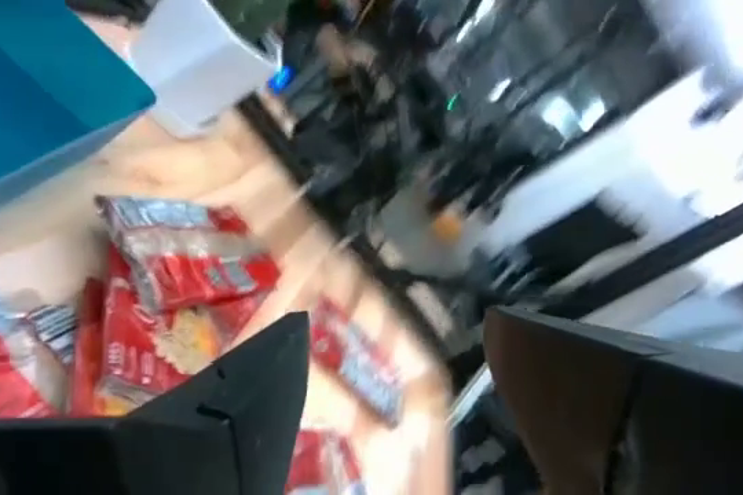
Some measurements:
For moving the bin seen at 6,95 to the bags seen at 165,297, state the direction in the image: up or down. Down
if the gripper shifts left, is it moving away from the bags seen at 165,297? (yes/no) No
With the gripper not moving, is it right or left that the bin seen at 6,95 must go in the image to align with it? Right
